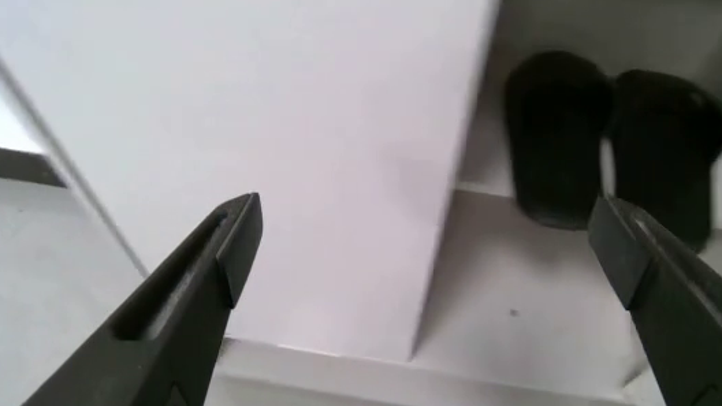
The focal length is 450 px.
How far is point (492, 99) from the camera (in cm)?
39.0
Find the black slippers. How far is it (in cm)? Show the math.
Pixel: (613, 136)
Endpoints: (508, 129), (709, 169)
Apparent size = sqrt((709 - 508)^2 + (169 - 129)^2) = 205 px
Actual size ≈ 13.5 cm
Depth = focal length * actual size / apparent size = 450 * 13.5 / 205 = 29.6 cm
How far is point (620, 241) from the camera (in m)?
0.113
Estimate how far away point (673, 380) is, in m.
0.092
